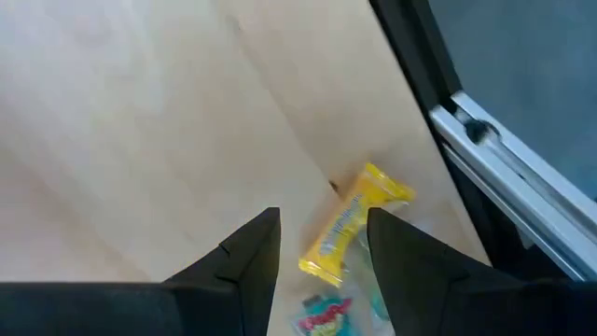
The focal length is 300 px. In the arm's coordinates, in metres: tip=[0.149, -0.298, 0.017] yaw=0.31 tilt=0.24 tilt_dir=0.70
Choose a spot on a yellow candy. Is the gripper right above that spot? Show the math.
Yellow candy: pixel (350, 227)
Going straight down, the gripper lands at: (307, 195)
Error right in the image ≈ 0.019 m
Error up in the image ≈ -0.016 m
Image right, in the arm's axes = (cos(yaw), sin(yaw)) = (cos(0.31), sin(0.31)) = (0.952, 0.305)
Image up, in the arm's axes = (-sin(yaw), cos(yaw)) = (-0.305, 0.952)
Move = error right × image right + error up × image up = 0.019 × (0.952, 0.305) + (-0.016) × (-0.305, 0.952) = (0.023, -0.009) m
New position = tip + move = (0.149, -0.298) + (0.023, -0.009) = (0.172, -0.307) m
Length of the move = √(0.023² + (-0.009)²) = 0.025 m
Lined up (within 0.02 m)? 0.025 ≥ 0.02, so no
